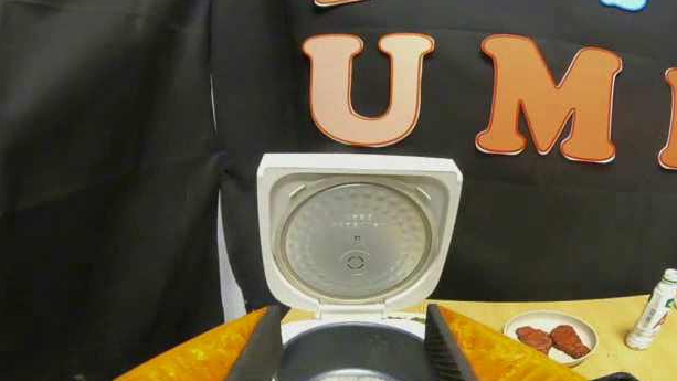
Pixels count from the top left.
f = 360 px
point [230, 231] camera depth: 1.078 meters.
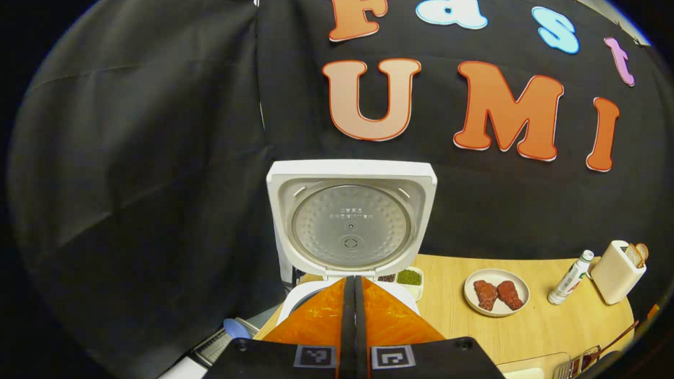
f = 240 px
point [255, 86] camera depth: 0.843 meters.
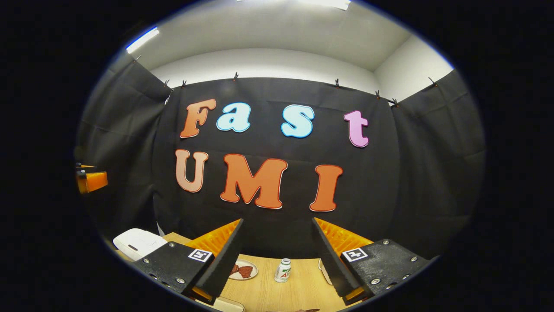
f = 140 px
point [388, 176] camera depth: 0.742 meters.
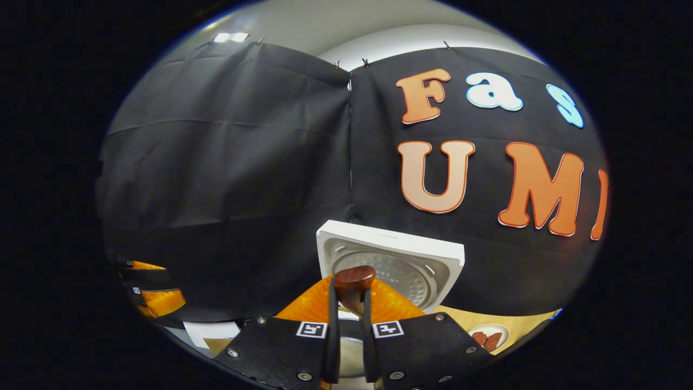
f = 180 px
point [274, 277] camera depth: 0.625 meters.
